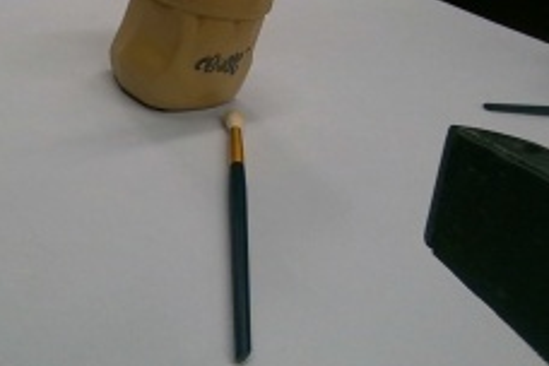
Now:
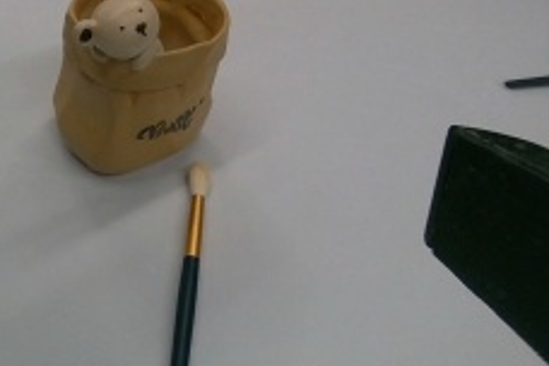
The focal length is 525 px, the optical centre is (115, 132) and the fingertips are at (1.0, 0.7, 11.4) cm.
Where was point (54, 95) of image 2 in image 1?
[112, 45]
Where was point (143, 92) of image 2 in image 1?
[208, 18]
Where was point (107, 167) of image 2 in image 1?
[161, 101]
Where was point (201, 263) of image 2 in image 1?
[246, 178]
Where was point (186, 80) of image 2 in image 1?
[242, 18]
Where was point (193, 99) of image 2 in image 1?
[243, 44]
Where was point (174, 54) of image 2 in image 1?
out of view
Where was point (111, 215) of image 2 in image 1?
[164, 136]
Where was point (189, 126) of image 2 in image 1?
[235, 73]
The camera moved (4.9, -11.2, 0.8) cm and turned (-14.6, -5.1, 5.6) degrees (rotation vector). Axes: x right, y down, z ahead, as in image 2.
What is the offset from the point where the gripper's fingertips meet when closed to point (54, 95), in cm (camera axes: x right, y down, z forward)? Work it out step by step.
Same point in image 1: (112, 45)
Lens distortion: small
Corrected for the turn = (112, 45) rotated by (14.6, 5.1, -5.6) degrees = (145, -104)
Shift in y = -104 - 95 = -199 px
Pixels from centre = -104 - 132 = -236 px
Depth = (focal length * move down - pixels from centre * move ahead) / shift = (525 * (-11.2) - (-236) * 0.8) / (-199) = (-5880 - (-188.8)) / (-199) = -5691.2 / (-199) = 28.6 cm
Right of the camera = (x - centre x) * depth / focal length = (54 - 115) * 28.6 / 525 = -3.3 cm
Down from the camera = (y - centre y) * depth / focal length = (95 - 132) * 28.6 / 525 = -2.0 cm
From the fingertips = (right, down, depth) - fingertips = (-3.3, -2.0, 28.6) - (1.0, 0.7, 11.4) = (-4.3, -2.7, 17.2) cm
Between the fingers? no
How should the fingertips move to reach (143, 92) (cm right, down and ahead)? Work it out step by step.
Same point in image 1: (208, 18)
Lens distortion: small
Corrected for the turn = (208, 18) rotated by (14.6, 5.1, -5.6) degrees = (249, -150)
Shift in y = -150 - 92 = -242 px
Pixels from centre = -150 - 132 = -282 px
Depth = (focal length * move down - pixels from centre * move ahead) / shift = (525 * (-11.2) - (-282) * 0.8) / (-242) = (-5880 - (-225.6)) / (-242) = -5654.4 / (-242) = 23.4 cm
Right of the camera = (x - centre x) * depth / focal length = (143 - 115) * 23.4 / 525 = 1.2 cm
Down from the camera = (y - centre y) * depth / focal length = (92 - 132) * 23.4 / 525 = -1.8 cm
From the fingertips = (right, down, depth) - fingertips = (1.2, -1.8, 23.4) - (1.0, 0.7, 11.4) = (0.2, -2.5, 12.0) cm
Between the fingers? no
